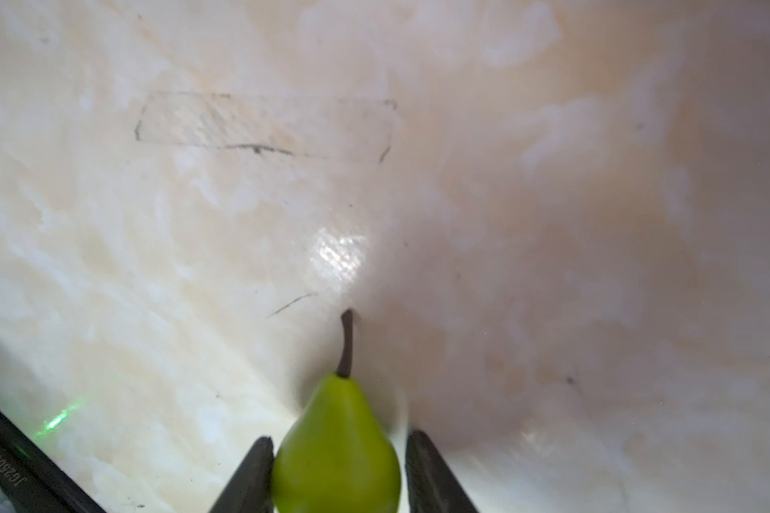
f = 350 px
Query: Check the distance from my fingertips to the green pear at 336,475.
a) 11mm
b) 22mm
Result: b
